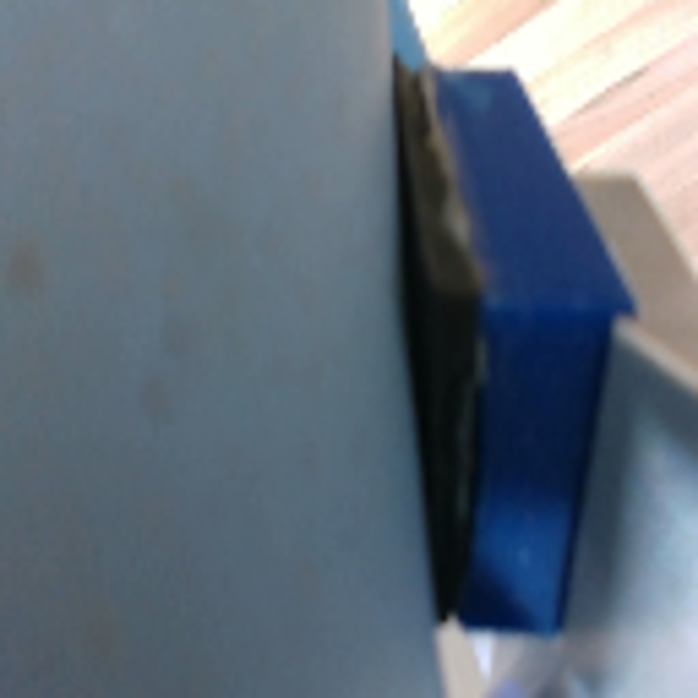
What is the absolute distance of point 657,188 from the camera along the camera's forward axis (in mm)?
602

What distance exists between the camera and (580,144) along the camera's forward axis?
56.9 cm

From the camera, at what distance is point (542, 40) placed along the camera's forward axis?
0.524 meters

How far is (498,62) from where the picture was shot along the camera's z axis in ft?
1.723

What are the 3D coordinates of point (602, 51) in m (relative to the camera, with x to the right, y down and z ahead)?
(0.200, -0.175, 0.537)

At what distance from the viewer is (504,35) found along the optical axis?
517 millimetres

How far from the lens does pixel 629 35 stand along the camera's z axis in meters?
0.536

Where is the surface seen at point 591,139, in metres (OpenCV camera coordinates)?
(0.202, -0.131, 0.568)

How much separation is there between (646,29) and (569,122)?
75mm

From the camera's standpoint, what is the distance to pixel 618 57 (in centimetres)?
54.2

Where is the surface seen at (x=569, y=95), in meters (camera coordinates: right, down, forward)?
(0.177, -0.152, 0.548)

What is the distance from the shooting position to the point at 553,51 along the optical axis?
0.530m

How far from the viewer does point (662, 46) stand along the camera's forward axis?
54.5 centimetres
